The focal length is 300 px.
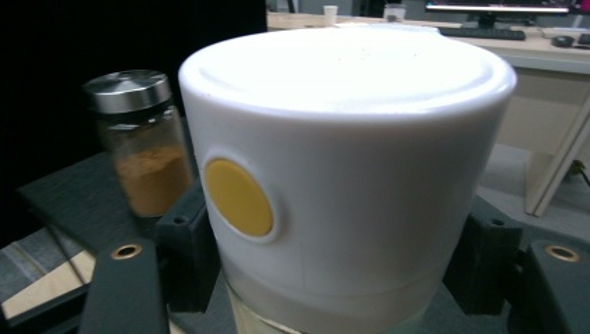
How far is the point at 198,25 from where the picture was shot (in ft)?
3.00

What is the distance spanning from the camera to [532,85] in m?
1.24

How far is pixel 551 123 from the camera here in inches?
49.57

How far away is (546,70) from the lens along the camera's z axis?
121.1 cm

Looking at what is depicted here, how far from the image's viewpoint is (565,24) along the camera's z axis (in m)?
1.98

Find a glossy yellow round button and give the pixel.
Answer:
(238, 196)

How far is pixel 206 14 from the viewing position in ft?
3.00

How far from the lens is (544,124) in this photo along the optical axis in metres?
1.27

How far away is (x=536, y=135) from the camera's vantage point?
130.3 cm
